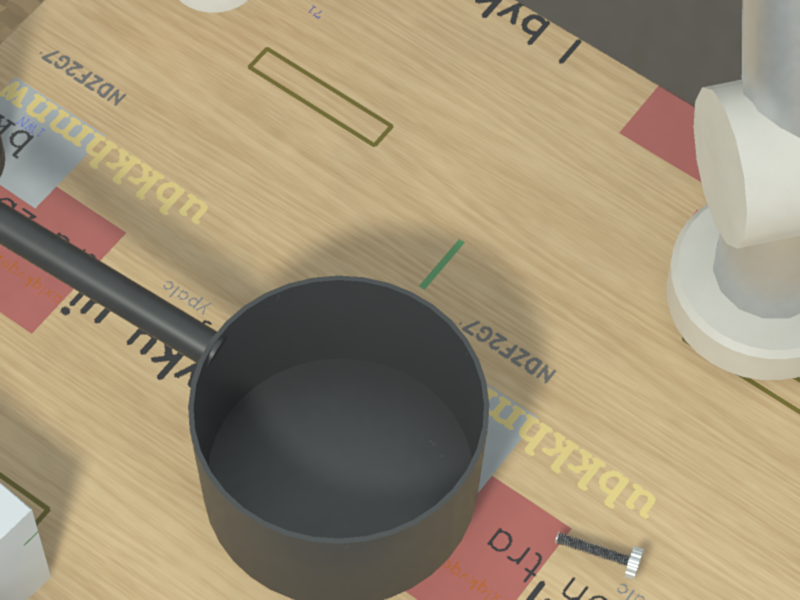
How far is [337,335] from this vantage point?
1.469 metres

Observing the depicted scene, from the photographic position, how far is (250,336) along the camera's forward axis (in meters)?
1.431

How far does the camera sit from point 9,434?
1.469 meters

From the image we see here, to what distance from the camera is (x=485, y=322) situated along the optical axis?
1.511 meters

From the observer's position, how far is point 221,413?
4.787 feet

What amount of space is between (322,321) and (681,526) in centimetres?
24.5

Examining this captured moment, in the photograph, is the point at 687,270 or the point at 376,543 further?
the point at 687,270

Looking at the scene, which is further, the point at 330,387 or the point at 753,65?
the point at 330,387

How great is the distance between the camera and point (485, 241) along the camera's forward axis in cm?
154.0

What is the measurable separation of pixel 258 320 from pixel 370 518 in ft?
0.443

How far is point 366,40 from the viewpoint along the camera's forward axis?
1617mm

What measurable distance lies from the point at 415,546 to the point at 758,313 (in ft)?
0.875

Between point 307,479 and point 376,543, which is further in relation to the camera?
point 307,479

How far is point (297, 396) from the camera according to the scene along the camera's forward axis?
147.9 centimetres

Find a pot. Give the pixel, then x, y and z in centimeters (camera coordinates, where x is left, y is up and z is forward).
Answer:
(314, 422), at (5.2, -7.4, 147.1)

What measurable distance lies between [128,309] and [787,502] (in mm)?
407

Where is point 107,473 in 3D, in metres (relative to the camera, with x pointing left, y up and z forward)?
(0.175, -0.104, 1.457)

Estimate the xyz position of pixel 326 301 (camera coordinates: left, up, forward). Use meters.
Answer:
(0.043, -0.001, 1.434)
